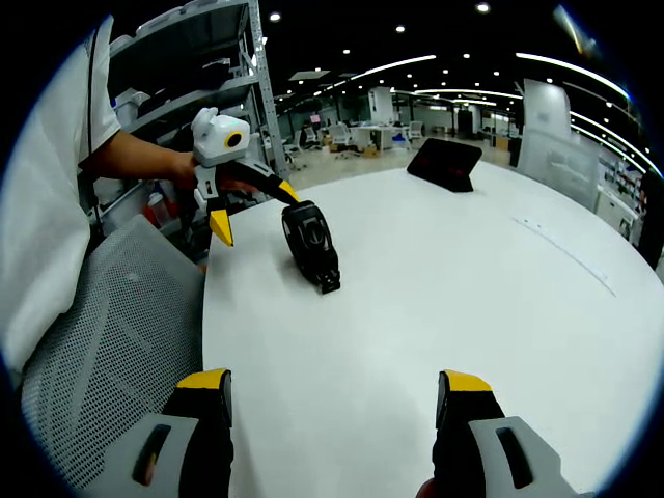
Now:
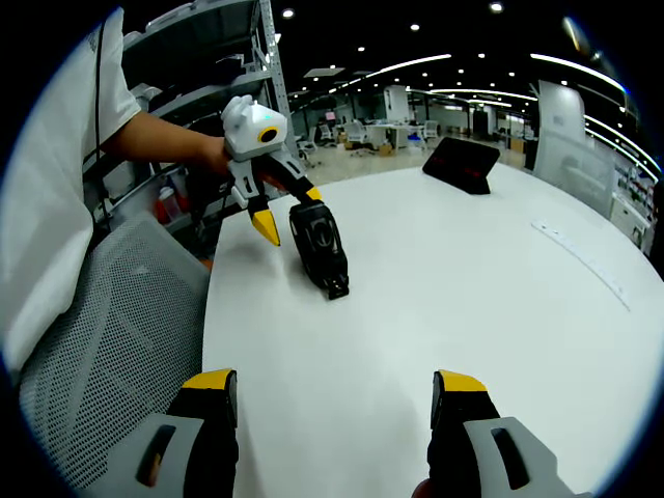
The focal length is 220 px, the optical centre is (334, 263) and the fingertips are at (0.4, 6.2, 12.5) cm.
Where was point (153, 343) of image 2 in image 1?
[151, 344]
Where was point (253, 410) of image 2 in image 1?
[248, 409]
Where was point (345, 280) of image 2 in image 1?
[336, 275]
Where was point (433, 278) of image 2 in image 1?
[420, 273]
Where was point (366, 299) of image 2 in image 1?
[357, 295]
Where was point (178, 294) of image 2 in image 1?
[175, 295]
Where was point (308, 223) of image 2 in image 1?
[301, 222]
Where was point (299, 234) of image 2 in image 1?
[292, 233]
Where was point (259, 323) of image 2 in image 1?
[255, 319]
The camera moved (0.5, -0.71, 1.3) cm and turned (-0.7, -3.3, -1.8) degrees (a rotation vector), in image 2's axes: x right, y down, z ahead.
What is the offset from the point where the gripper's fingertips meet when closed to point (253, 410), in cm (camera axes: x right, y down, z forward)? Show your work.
Match in image 1: (248, 409)
Lens distortion: too large to triangulate
Depth by eye ~ 14.5 cm
Right of the camera ~ -6.8 cm
Down from the camera ~ 12.2 cm
From the fingertips = (right, down, depth) - fingertips = (-6.8, 12.2, 14.5) - (0.4, 6.2, 12.5) = (-7.2, 6.0, 2.0) cm
Between the fingers? no
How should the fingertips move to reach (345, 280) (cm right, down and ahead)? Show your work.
Match in image 1: (336, 275)
Lens distortion: small
Without the rotation = (336, 275) rotated by (0.7, 3.3, 1.8) degrees = (348, 273)
Disparity in y = 273 - 280 = -7 px, too small to triangulate
Depth by eye ~ 23.9 cm
Right of the camera = (x - centre x) * depth / focal length = (345 - 334) * 23.9 / 220 = 1.2 cm
Down from the camera = (y - centre y) * depth / focal length = (280 - 263) * 23.9 / 220 = 1.8 cm
From the fingertips = (right, down, depth) - fingertips = (1.2, 1.8, 23.9) - (0.4, 6.2, 12.5) = (0.8, -4.4, 11.4) cm
Between the fingers? no
